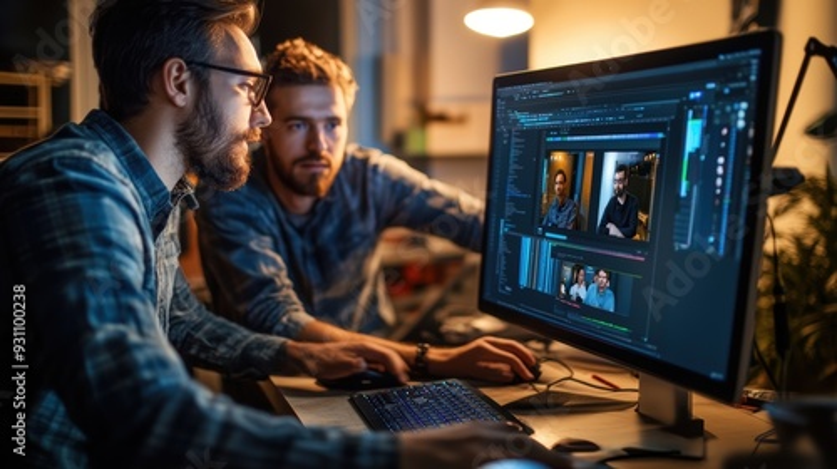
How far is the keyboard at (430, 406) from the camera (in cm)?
116.4
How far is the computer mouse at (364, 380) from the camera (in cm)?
134.0
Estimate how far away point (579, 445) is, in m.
1.010
